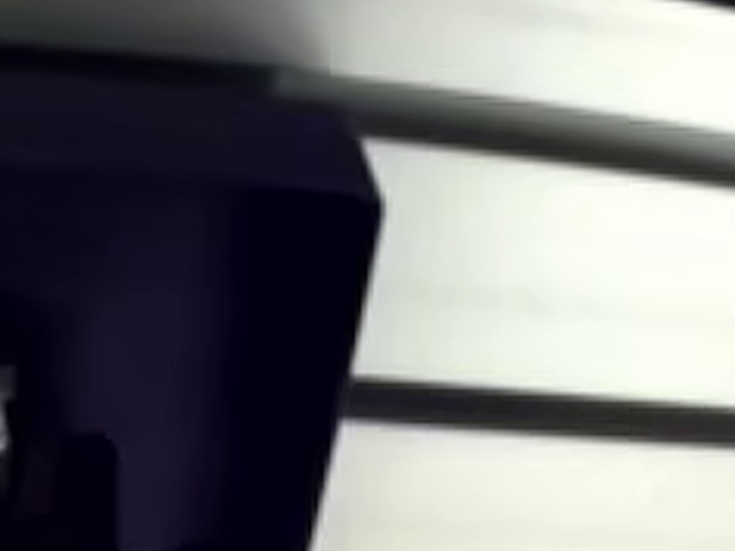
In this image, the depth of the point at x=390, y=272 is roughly 0.185 m.
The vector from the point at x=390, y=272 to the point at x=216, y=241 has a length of 0.029 m.
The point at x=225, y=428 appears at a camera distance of 0.186 m.
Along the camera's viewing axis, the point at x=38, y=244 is 0.168 m out.
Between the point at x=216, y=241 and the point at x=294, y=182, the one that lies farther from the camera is the point at x=216, y=241.
